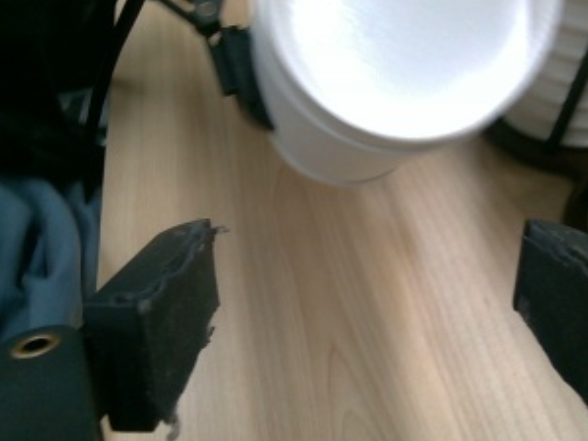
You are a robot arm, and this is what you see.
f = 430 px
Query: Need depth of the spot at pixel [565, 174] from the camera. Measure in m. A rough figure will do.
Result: Around 0.23 meters.
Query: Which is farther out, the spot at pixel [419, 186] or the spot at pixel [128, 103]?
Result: The spot at pixel [128, 103].
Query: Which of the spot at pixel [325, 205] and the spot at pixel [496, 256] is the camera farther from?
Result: The spot at pixel [325, 205].
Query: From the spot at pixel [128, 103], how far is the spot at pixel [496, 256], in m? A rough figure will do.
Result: Around 0.31 meters.
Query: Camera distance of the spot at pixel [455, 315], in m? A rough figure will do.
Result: Around 0.21 meters.
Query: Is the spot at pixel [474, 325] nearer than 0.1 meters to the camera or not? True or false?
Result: False.
